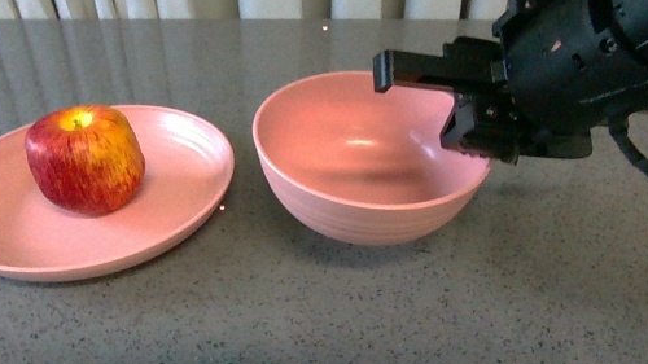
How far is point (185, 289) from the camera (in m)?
0.298
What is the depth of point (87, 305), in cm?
28.8
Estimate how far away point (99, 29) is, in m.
0.701
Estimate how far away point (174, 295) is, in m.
0.294
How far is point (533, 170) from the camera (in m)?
0.402
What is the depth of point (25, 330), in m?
0.274
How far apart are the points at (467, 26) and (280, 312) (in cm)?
55.0
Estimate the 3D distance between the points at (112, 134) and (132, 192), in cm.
4.3
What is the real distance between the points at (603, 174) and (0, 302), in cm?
43.0
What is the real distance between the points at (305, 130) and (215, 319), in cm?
13.9
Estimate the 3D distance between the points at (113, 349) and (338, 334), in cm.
11.9
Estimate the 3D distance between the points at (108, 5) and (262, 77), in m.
0.292
